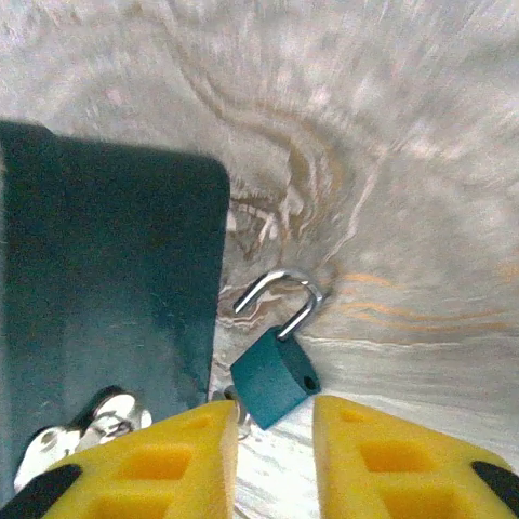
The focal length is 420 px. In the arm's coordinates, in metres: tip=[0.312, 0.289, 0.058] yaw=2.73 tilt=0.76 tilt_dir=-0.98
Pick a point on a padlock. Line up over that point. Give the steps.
Padlock: pixel (275, 377)
Spot straight below the gripper: (358, 372)
Error right in the image ≈ -0.021 m
Error up in the image ≈ -0.003 m
Image right, in the arm's axes = (cos(yaw), sin(yaw)) = (cos(2.73), sin(2.73)) = (-0.916, 0.400)
Image up, in the arm's axes = (-sin(yaw), cos(yaw)) = (-0.400, -0.916)
Move = error right * image right + error up * image up = -0.021 * (-0.916, 0.400) + (-0.003) * (-0.400, -0.916) = (0.020, -0.006) m
Goal = tip + move = (0.312, 0.289) + (0.020, -0.006) = (0.332, 0.283) m
Distance to move = sqrt(0.020^2 + (-0.006)^2) = 0.021 m
Lined up already (within 0.02 m)? 0.021 >= 0.02, so no
